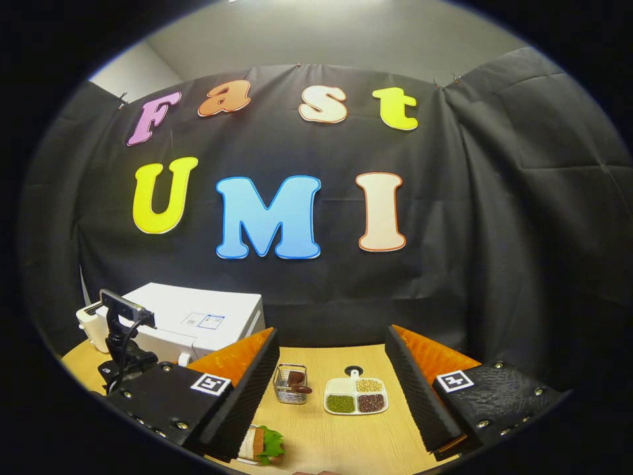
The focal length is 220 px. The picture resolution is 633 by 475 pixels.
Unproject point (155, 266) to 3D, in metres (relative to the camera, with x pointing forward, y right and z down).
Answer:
(0.614, -0.604, 0.116)

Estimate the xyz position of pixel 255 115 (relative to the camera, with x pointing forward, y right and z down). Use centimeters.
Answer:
(63.2, -23.1, -50.5)

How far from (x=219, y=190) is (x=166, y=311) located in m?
0.455

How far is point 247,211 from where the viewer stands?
0.656 meters

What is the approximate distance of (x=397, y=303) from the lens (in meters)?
0.671

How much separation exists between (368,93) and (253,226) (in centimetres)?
76.1

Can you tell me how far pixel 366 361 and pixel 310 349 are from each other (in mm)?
191

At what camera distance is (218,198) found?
25.28 inches

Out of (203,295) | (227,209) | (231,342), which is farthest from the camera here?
(227,209)

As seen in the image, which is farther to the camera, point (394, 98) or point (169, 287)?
point (394, 98)

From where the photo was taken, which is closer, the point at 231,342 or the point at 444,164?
the point at 231,342

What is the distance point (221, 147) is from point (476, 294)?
106.8 cm

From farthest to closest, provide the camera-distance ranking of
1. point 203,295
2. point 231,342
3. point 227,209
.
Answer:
point 227,209, point 203,295, point 231,342

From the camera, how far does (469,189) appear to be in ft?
2.061

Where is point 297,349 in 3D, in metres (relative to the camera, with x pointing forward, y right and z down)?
(0.606, -0.068, 0.420)

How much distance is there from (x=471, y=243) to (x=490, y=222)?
0.127 meters

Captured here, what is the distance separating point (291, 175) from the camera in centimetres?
66.2

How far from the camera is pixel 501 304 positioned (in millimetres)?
439

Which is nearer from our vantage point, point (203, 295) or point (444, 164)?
point (203, 295)

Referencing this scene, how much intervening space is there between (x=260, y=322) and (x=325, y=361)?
24.2 cm

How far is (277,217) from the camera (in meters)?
0.666

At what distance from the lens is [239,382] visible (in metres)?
0.071

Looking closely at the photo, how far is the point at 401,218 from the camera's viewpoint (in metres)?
0.683
